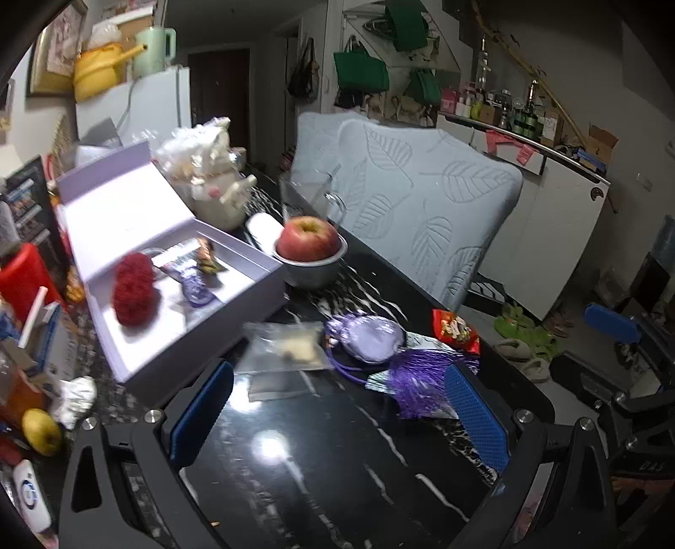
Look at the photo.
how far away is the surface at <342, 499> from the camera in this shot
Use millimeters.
approximately 156 mm
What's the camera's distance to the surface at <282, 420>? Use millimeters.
approximately 210 mm
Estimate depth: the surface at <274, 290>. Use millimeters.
approximately 299 mm
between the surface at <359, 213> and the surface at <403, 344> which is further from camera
the surface at <359, 213>
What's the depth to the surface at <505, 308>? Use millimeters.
approximately 1352 mm
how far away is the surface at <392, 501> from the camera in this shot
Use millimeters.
approximately 153 mm
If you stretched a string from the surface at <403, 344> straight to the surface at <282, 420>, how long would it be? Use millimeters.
approximately 155 mm
